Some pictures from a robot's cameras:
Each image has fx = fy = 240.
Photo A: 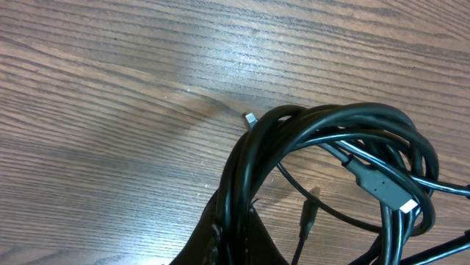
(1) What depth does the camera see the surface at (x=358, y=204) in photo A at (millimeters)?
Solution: 265
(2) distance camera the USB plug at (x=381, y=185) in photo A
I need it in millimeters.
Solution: 122
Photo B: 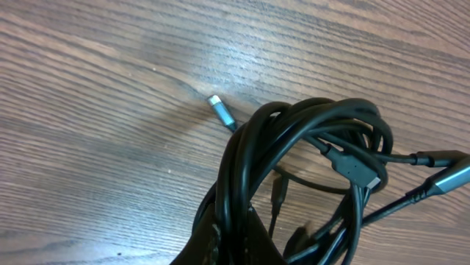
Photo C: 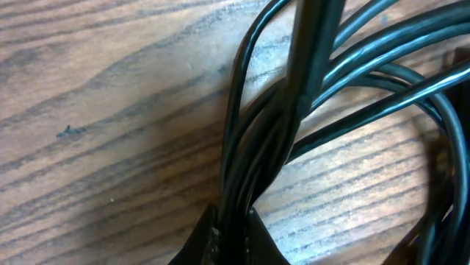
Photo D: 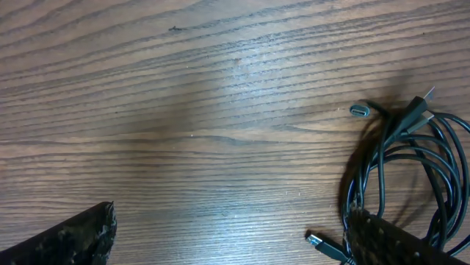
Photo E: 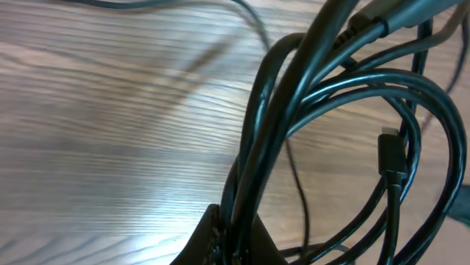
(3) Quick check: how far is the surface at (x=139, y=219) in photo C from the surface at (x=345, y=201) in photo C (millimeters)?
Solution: 87
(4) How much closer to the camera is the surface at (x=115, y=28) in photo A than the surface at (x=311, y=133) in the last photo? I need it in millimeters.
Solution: 85
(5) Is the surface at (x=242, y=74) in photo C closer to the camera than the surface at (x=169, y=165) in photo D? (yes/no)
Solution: yes
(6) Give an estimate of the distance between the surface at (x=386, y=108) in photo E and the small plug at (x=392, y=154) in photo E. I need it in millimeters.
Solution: 200
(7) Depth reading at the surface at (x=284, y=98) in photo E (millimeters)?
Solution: 64
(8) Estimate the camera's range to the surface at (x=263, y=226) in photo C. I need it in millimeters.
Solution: 74
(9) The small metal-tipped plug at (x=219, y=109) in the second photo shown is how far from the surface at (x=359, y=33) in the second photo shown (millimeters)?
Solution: 155
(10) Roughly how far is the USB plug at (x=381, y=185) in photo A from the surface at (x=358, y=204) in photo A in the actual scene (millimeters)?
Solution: 164
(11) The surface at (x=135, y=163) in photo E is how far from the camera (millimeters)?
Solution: 220
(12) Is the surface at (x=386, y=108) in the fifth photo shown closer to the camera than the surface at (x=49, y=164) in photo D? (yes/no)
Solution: no
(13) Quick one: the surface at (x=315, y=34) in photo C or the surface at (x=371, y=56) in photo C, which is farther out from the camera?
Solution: surface at (x=371, y=56) in photo C
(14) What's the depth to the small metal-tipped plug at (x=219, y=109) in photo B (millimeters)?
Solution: 209
